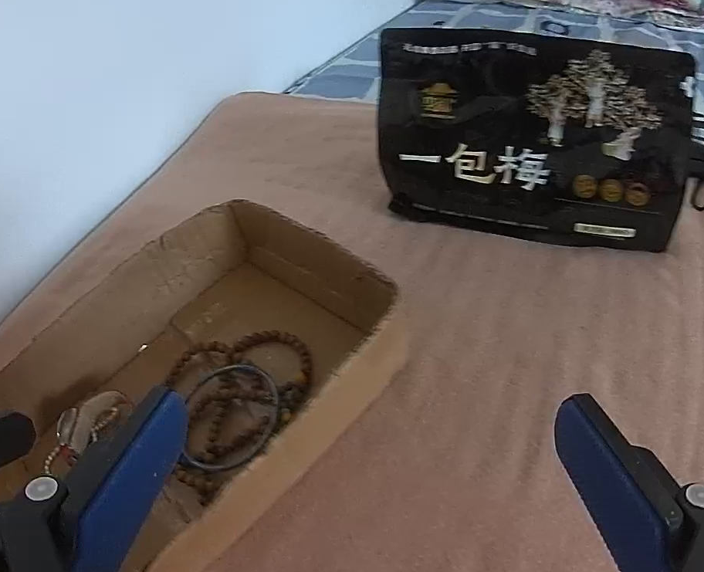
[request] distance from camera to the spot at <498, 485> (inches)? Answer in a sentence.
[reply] The distance from the camera to the spot at <498, 485> is 8.9 inches.
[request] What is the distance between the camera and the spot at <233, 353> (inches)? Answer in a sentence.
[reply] From where the picture was taken, the spot at <233, 353> is about 11.8 inches away.
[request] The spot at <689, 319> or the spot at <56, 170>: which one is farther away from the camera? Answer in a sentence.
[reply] Measured from the camera, the farther of the spot at <689, 319> and the spot at <56, 170> is the spot at <56, 170>.
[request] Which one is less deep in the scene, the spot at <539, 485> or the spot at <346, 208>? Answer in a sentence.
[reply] The spot at <539, 485> and the spot at <346, 208> differ in depth, and the closer of them is the spot at <539, 485>.
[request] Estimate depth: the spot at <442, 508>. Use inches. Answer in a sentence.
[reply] In camera coordinates, the spot at <442, 508> has a depth of 8.8 inches.
